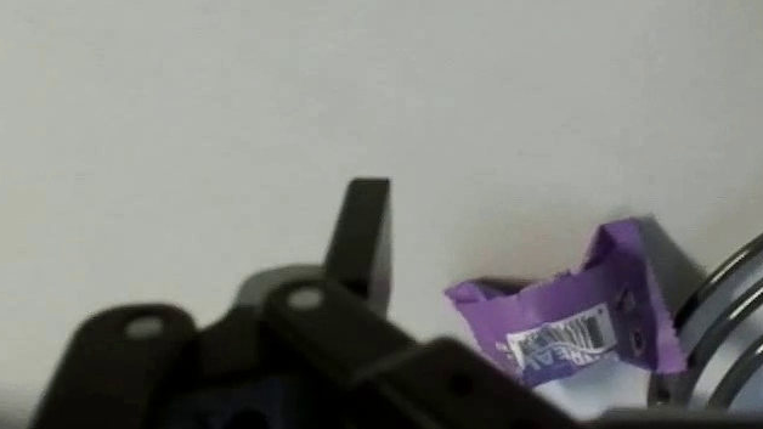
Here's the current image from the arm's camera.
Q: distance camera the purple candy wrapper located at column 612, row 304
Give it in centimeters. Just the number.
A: 25.5
